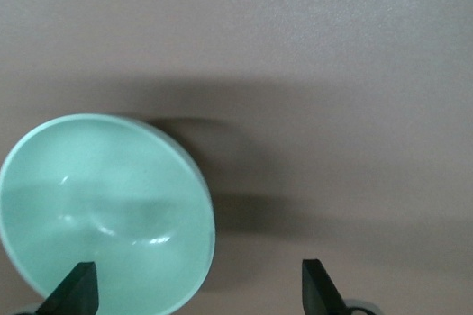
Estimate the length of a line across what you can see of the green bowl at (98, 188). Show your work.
Real size ≈ 13.9 cm
Edge pixels: (2, 164), (209, 266)
Size in pixels = √((209 - 2)² + (266 - 164)²) = 231 px
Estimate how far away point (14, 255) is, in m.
0.22
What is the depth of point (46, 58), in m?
0.24
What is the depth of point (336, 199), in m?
0.23
